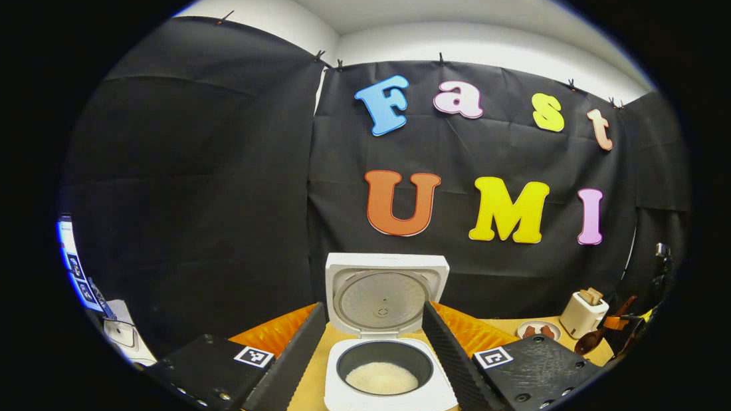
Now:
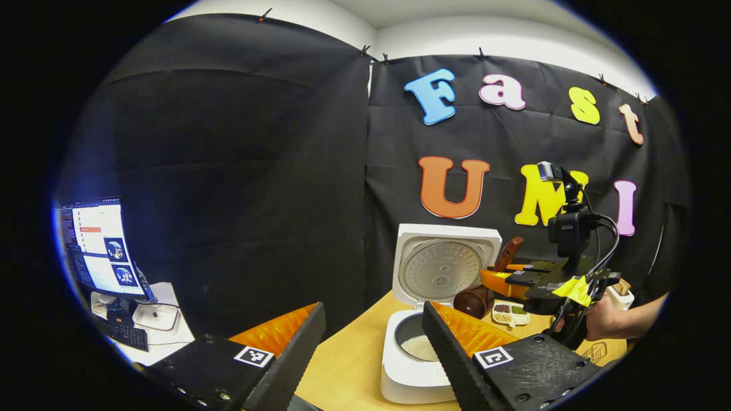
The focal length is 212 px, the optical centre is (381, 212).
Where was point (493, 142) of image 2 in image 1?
[445, 154]
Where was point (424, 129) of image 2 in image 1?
[372, 140]
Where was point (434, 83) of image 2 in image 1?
[386, 91]
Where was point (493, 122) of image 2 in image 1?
[446, 132]
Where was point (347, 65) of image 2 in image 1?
[297, 72]
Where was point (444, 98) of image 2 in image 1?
[395, 107]
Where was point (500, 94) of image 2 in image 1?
[456, 102]
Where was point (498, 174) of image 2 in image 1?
[450, 188]
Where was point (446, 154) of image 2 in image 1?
[395, 167]
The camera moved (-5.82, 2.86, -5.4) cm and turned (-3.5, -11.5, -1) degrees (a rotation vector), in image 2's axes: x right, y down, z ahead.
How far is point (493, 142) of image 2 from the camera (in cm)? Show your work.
Match in image 1: (445, 154)
Lens distortion: too large to triangulate
Estimated depth ≈ 76.1 cm
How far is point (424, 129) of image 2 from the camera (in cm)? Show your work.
Match in image 1: (372, 140)
Lens distortion: too large to triangulate
Estimated depth ≈ 86.8 cm
